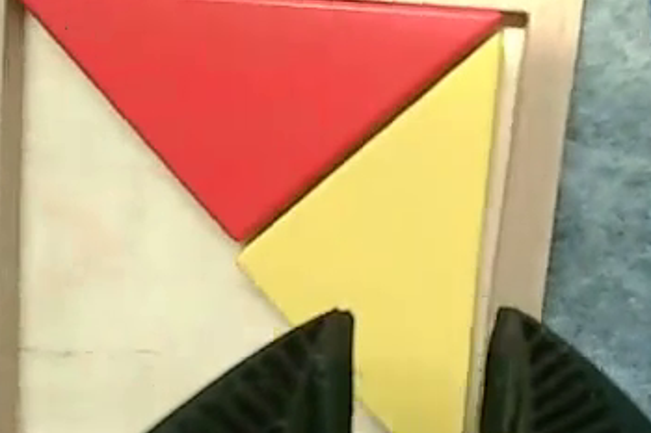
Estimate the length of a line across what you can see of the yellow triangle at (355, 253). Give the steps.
Real size ≈ 4.6 cm
Edges: (251, 243), (477, 266)
Apparent size = sqrt((477 - 251)^2 + (266 - 243)^2) = 227 px
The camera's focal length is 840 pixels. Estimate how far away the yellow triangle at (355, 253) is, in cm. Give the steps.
Distance from the camera = focal length * real size / apparent size = 840 * 4.6 / 227 = 17.0 cm
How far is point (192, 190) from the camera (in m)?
0.168
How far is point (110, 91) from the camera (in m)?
0.167
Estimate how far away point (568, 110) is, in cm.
17.0
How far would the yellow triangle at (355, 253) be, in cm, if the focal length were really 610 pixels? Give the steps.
Distance from the camera = focal length * real size / apparent size = 610 * 4.6 / 227 = 12.4 cm
